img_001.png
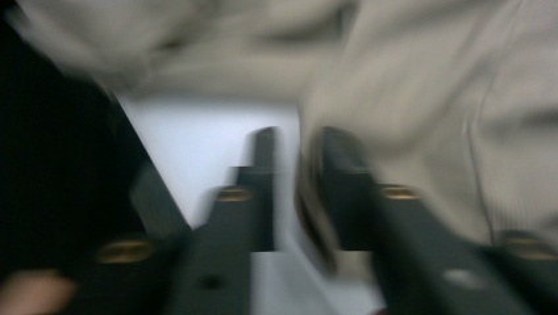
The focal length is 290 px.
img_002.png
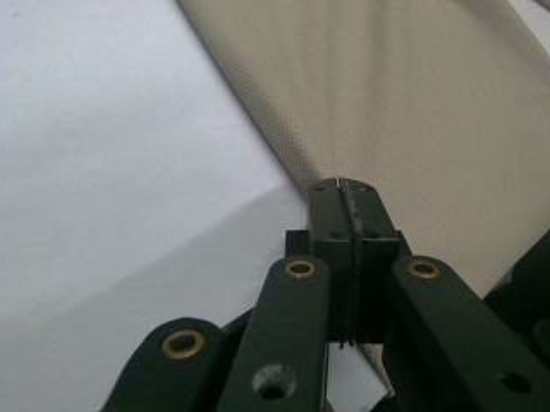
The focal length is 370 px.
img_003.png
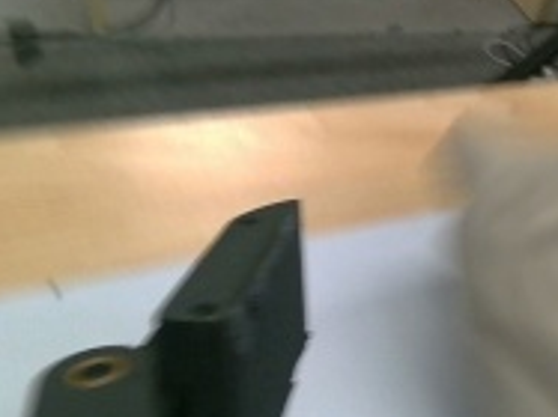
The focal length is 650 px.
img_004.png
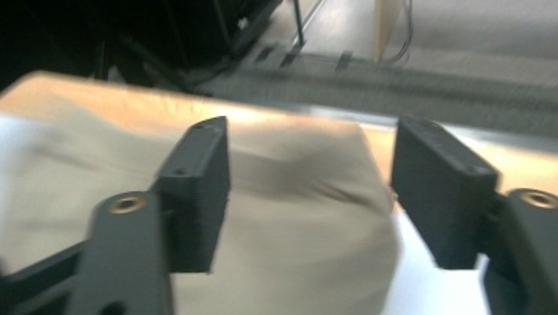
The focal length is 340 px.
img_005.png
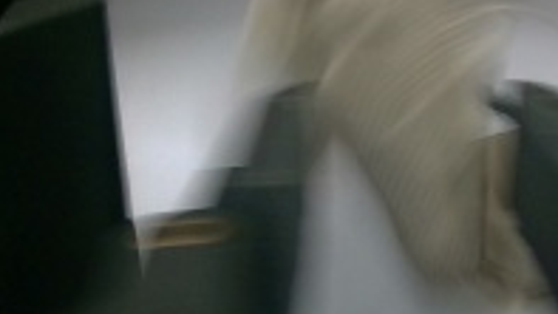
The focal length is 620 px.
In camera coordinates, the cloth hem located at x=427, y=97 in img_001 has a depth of 17.8 cm.
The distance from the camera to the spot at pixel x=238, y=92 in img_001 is 18.3 cm.
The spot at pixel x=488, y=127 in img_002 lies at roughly 16.2 cm from the camera.
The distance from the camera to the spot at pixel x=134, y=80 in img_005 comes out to 23.0 cm.
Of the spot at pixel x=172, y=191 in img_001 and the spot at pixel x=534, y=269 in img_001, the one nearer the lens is the spot at pixel x=534, y=269 in img_001.
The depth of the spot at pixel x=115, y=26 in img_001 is 18.1 cm.
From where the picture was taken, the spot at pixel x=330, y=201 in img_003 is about 31.8 cm away.
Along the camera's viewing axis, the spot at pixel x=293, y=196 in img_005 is 8.4 cm out.
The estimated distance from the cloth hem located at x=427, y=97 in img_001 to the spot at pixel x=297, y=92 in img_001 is 8.2 cm.
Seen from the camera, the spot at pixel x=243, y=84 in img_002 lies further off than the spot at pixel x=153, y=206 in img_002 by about 2.1 cm.
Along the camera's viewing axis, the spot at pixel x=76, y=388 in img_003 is 7.1 cm out.
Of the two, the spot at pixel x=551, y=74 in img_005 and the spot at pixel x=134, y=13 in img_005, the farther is the spot at pixel x=134, y=13 in img_005.
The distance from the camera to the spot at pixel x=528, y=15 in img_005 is 22.8 cm.
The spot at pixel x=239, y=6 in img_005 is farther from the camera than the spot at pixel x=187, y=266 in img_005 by 18.4 cm.
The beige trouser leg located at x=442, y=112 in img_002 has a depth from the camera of 15.8 cm.
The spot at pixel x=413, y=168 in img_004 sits 9.5 cm from the camera.
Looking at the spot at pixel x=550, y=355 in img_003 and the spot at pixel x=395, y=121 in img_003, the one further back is the spot at pixel x=395, y=121 in img_003.
